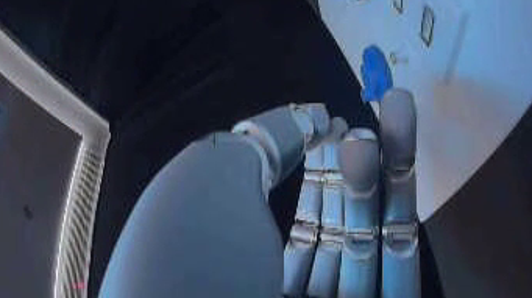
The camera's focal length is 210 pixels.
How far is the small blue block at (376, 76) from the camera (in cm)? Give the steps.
Physical size ≈ 5.1 cm
Edge pixels: (376, 47), (376, 100)
Size in pixels = 100 − 47 = 53 px
Depth = focal length × physical size / size in pixels = 210 × 5.1 / 53 = 20.2 cm
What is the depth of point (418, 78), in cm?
14.7
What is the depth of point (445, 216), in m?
0.165
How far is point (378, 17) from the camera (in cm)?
17.3
